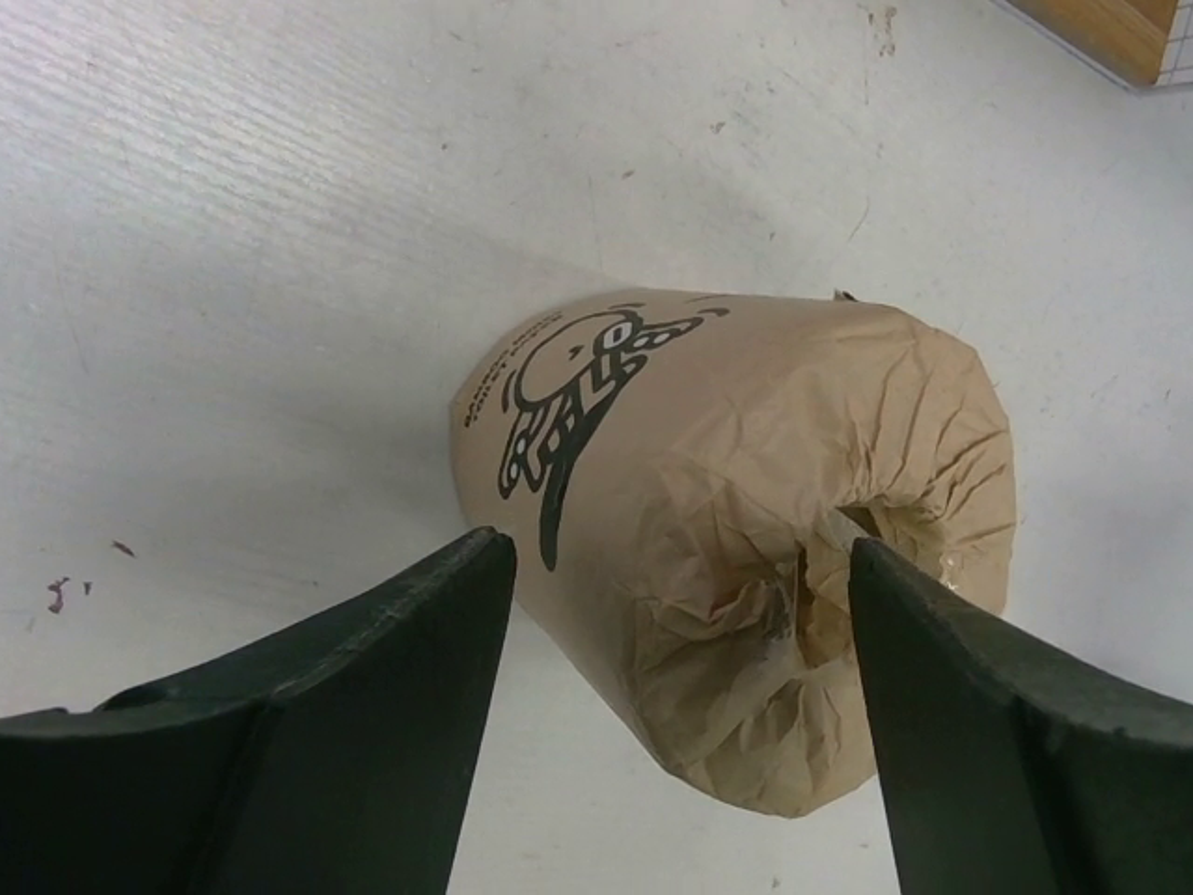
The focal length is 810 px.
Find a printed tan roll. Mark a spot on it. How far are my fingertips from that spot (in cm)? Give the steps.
Where the fingertips would meet: at (675, 549), depth ≈ 14.9 cm
Printed tan roll: at (694, 429), depth ≈ 13.4 cm
Forward = object depth - fingertip depth = 13.4 - 14.9 = -1.5 cm
Right of the fingertips ≈ 0.4 cm
Down from the fingertips ≈ -2.2 cm
Straight-line distance = √(forward² + right² + down²) = √((-1.5)² + 0.4² + (-2.2)²) = 2.7 cm
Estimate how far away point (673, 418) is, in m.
0.139
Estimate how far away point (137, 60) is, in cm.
17.0
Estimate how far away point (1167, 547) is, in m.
0.452
